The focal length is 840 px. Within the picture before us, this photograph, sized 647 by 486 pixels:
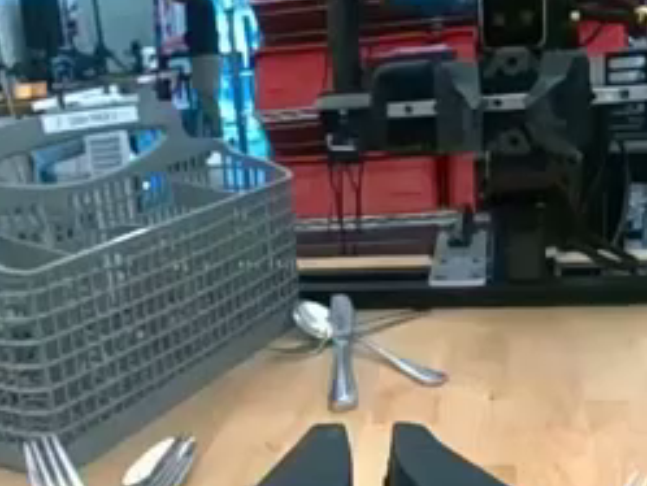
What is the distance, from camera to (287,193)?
706mm

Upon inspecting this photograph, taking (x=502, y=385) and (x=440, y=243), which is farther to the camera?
(x=440, y=243)

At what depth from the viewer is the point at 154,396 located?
564 mm

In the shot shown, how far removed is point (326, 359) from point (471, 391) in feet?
0.42

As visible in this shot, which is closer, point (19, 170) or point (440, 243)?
point (19, 170)

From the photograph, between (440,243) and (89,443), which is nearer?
(89,443)

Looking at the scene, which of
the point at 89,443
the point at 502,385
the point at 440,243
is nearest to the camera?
the point at 89,443

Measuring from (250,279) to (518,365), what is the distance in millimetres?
214

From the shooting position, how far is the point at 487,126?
594mm

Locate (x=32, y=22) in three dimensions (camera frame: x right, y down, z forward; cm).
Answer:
(-160.3, -120.5, 469.9)

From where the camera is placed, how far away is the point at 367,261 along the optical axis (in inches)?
34.21

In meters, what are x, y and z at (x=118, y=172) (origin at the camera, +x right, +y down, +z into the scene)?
(-0.148, -0.050, 0.611)

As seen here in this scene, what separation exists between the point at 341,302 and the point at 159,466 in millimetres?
305

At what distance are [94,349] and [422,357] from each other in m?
0.26

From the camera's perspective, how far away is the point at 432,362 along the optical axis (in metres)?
0.64

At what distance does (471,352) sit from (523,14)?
248mm

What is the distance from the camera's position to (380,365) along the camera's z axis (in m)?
0.64

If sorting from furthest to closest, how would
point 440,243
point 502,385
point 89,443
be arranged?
point 440,243 > point 502,385 > point 89,443

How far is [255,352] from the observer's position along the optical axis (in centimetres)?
68.5

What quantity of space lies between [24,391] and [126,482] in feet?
0.28

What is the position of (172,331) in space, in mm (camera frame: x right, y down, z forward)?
(-104, 61, 574)

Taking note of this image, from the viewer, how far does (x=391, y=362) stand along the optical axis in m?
0.65

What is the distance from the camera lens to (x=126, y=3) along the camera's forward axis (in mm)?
4707
